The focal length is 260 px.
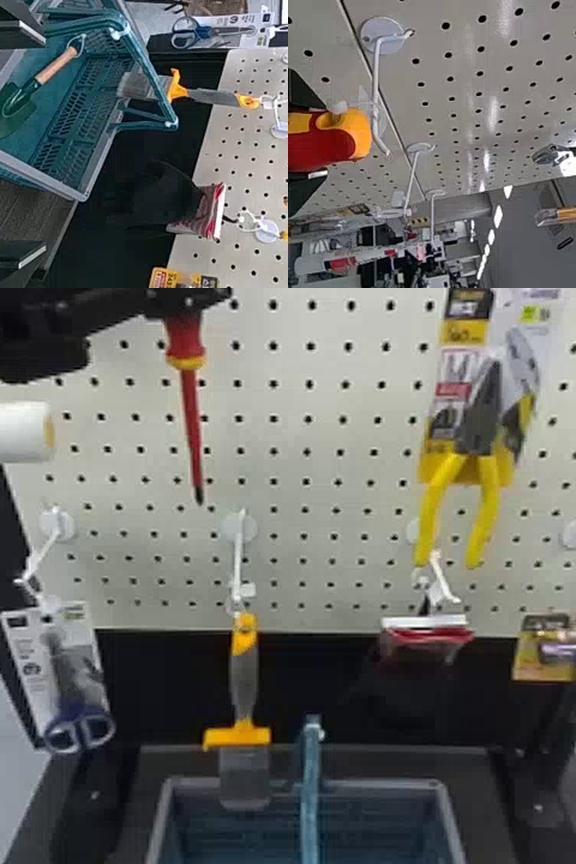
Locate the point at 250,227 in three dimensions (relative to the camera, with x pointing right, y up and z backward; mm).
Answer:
(162, -128, -383)

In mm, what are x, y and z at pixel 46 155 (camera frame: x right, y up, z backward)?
(-169, -20, -475)

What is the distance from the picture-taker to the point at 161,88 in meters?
0.336

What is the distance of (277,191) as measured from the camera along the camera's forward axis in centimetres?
38.9

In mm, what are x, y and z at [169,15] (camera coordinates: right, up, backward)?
(190, 940, -1875)

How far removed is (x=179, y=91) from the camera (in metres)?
0.423

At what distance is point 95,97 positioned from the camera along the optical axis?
50.4 cm

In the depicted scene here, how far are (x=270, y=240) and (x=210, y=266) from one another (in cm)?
9.7

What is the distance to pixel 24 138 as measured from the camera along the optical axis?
1.540 ft

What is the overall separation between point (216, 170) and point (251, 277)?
0.175m

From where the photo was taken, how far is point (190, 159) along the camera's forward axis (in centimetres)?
50.6

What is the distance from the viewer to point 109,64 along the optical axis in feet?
1.822

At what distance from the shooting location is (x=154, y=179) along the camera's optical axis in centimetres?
41.7

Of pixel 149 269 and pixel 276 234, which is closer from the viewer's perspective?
pixel 276 234

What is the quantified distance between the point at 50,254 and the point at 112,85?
0.349 m

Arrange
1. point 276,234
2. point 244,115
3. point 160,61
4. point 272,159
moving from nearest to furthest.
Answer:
point 276,234 → point 272,159 → point 244,115 → point 160,61

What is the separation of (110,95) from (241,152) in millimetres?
259

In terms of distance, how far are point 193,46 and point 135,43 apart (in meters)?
0.296

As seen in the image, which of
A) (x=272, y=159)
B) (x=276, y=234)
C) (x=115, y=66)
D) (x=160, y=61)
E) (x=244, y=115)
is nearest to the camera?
(x=276, y=234)

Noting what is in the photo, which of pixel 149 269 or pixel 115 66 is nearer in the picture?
pixel 149 269

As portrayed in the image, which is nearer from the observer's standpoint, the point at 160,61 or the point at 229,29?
the point at 229,29

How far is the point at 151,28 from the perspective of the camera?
175.7 centimetres

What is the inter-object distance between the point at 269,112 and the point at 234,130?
72 mm
